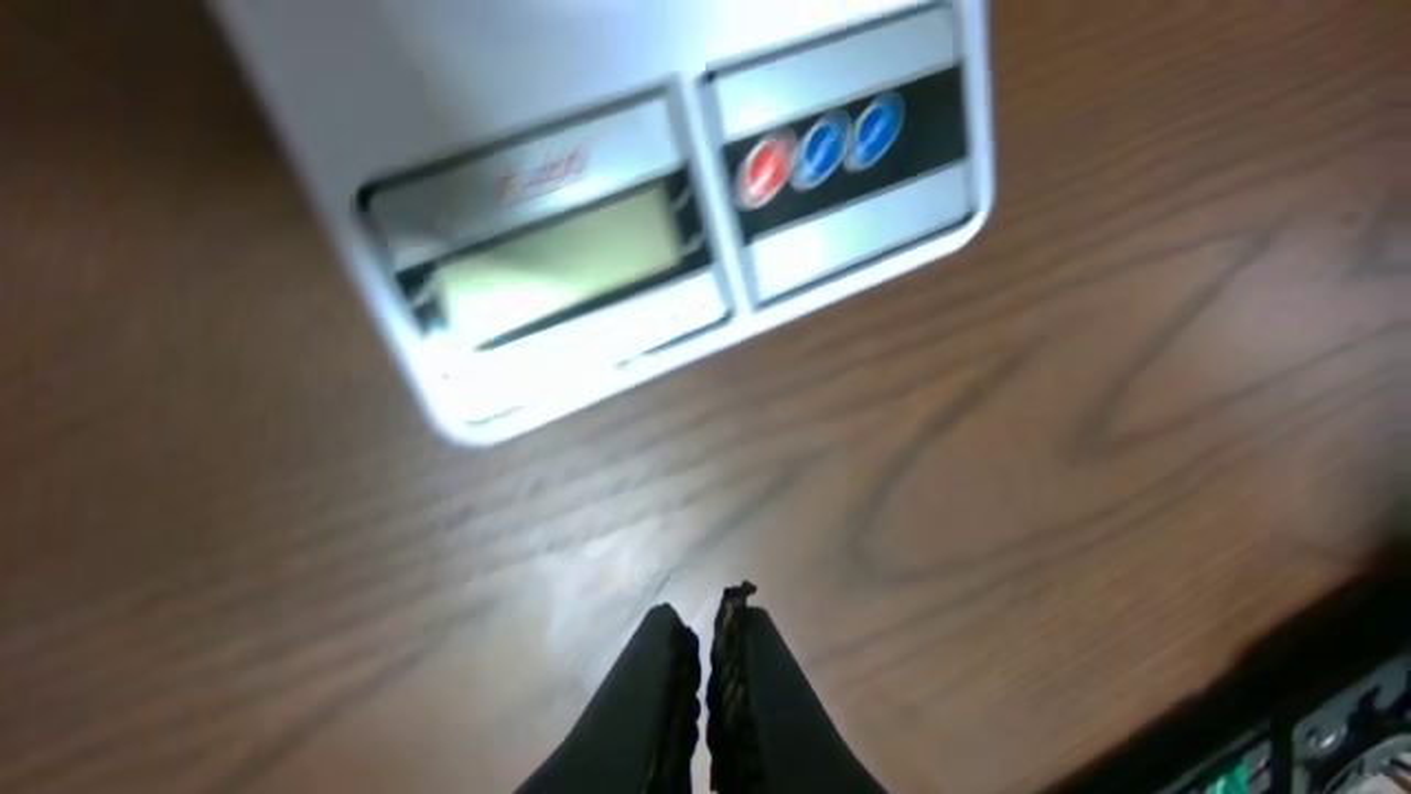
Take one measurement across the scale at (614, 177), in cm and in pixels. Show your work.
True size ~ 15.7 cm
Opposite edges: (322, 222), (982, 222)
Size in the image = 982 - 322 = 660 px
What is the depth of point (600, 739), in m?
0.061
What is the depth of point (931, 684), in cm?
25.9
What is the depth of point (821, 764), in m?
0.057
